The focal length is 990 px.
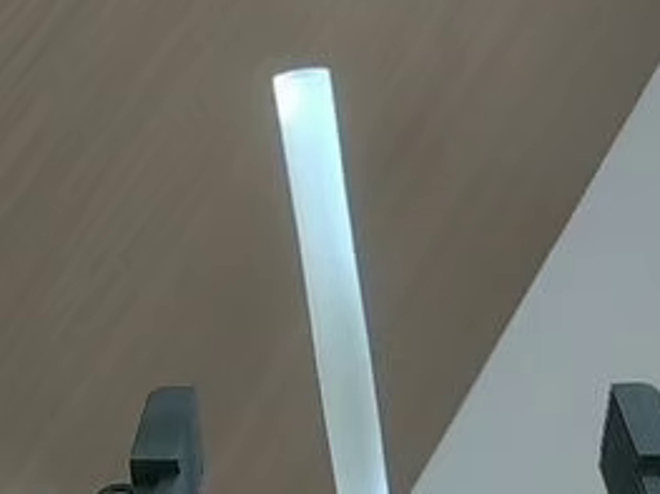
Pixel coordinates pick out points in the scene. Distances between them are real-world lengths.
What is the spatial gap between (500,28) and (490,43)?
11 mm

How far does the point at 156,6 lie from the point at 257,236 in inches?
5.66

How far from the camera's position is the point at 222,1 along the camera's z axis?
0.40 metres

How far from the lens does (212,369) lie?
1.671ft

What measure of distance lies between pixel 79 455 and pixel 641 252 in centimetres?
38.9

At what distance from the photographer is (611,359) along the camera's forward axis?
653mm

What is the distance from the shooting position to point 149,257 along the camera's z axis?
1.430 ft

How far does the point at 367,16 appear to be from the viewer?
0.47 metres

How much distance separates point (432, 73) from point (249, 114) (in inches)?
4.95

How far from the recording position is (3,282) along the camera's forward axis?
380 millimetres

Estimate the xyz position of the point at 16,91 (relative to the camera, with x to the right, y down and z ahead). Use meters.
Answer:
(-0.109, -0.054, 0.347)

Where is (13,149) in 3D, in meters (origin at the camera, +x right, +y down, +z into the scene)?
(-0.113, -0.035, 0.357)

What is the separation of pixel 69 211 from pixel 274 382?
0.20 m

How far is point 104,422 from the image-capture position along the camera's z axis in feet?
1.51

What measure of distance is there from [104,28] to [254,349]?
0.713 feet

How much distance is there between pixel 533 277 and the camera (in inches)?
28.28

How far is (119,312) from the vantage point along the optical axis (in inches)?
17.21

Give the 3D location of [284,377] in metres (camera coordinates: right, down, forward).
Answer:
(-0.025, 0.074, 0.565)
